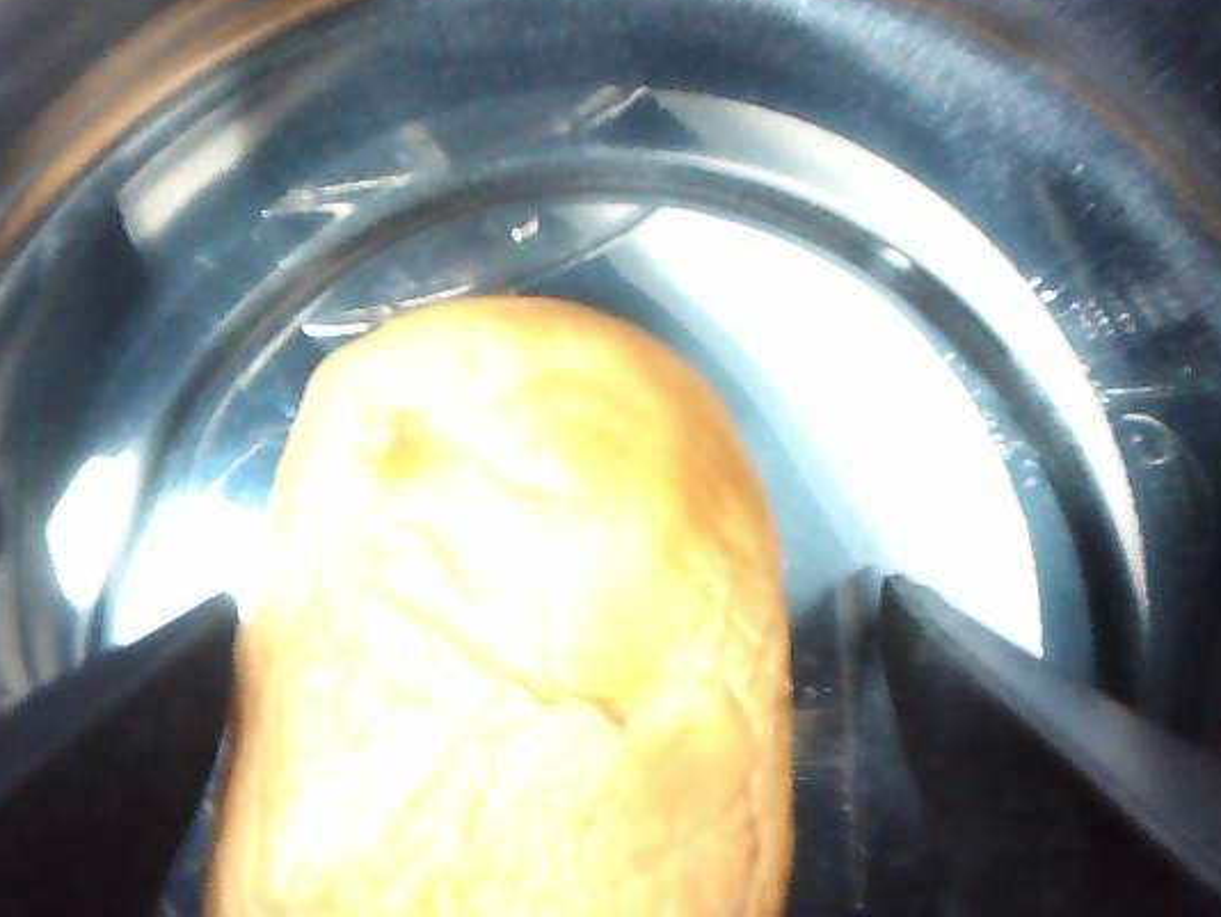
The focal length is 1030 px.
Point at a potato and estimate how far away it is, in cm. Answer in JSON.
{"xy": [513, 678], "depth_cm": 8.7}
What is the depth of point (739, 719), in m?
0.092
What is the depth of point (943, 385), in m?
0.137
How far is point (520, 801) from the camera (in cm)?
8.5
